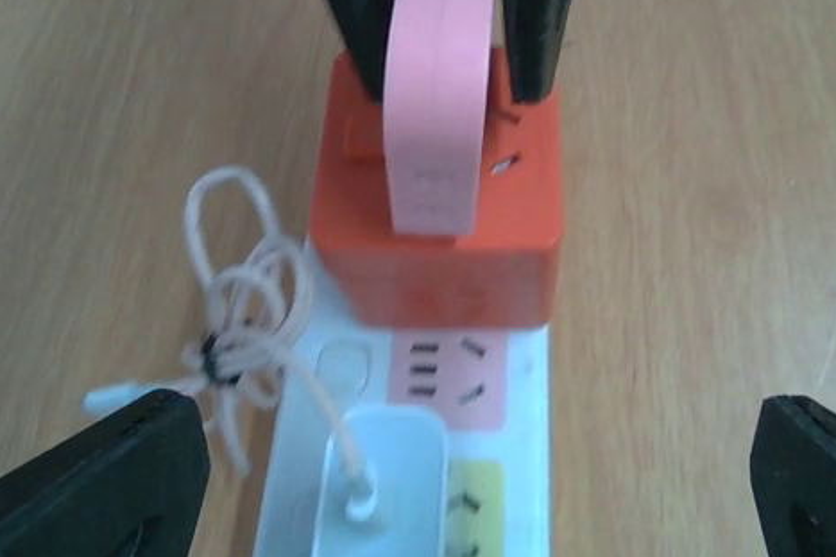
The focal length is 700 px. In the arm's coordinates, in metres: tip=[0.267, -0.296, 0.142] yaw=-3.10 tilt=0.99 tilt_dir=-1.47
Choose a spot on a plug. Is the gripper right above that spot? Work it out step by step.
Plug: at (383, 527)
Spot straight below the gripper: (512, 513)
Error right in the image ≈ -0.025 m
Error up in the image ≈ -0.007 m
Image right, in the arm's axes = (cos(yaw), sin(yaw)) = (cos(-3.10), sin(-3.10)) = (-0.999, -0.042)
Image up, in the arm's axes = (-sin(yaw), cos(yaw)) = (0.042, -0.999)
Move = error right × image right + error up × image up = -0.025 × (-0.999, -0.042) + (-0.007) × (0.042, -0.999) = (0.025, 0.008) m
Target = tip + move = (0.267, -0.296) + (0.025, 0.008) = (0.292, -0.288) m
Distance to move = √(0.025² + 0.008²) = 0.026 m
Lined up (within 0.02 m)? 0.026 ≥ 0.02, so no
